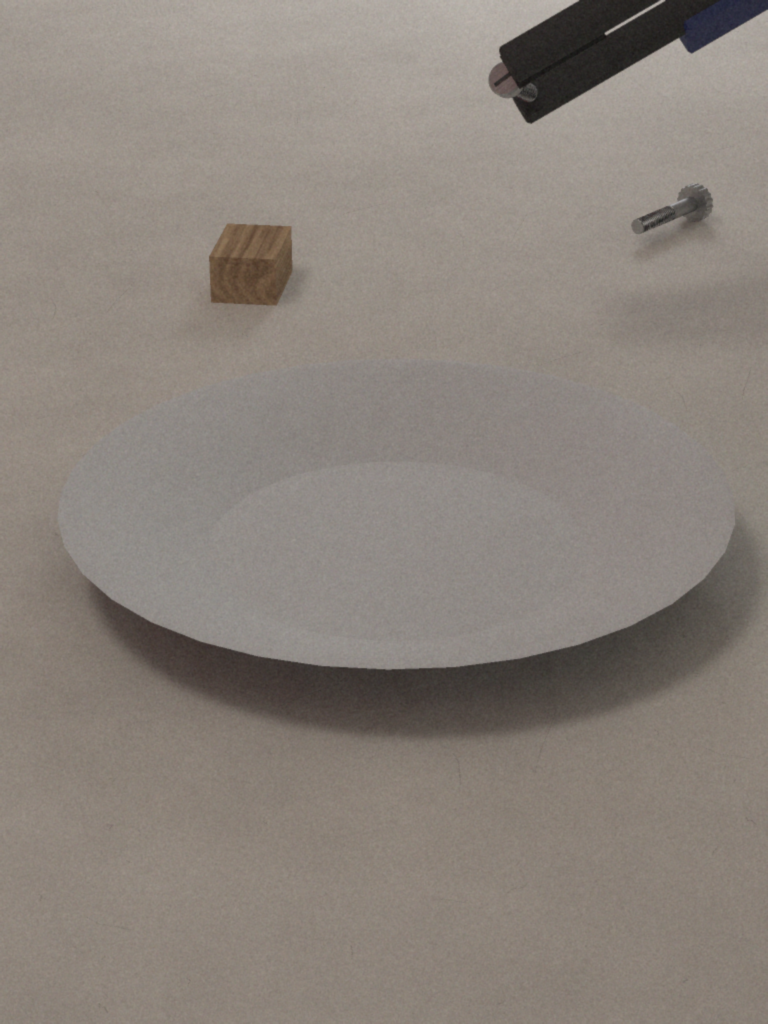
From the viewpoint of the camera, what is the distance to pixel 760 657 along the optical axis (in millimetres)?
631

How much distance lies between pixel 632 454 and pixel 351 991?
9.59 inches

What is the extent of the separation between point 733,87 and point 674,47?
0.07 meters

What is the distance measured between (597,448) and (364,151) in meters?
0.32

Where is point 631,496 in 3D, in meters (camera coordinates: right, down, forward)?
(0.071, -0.004, 0.690)

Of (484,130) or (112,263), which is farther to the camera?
(484,130)

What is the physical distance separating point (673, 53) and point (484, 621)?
54.6 cm

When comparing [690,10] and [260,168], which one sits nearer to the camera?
[690,10]

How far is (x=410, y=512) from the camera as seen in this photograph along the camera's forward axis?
697 mm

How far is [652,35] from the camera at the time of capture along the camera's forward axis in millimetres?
789

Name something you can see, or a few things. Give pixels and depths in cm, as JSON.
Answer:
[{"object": "bolt", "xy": [508, 85], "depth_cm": 76.7}]

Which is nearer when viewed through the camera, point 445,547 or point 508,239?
point 445,547

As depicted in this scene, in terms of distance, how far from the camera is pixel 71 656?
2.077 feet

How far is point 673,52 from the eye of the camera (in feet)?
3.67

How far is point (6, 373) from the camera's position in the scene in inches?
31.35

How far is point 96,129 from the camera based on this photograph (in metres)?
1.02

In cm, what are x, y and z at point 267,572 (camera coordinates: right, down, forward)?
(-3.2, 1.7, 66.5)

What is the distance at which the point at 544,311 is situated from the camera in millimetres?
841
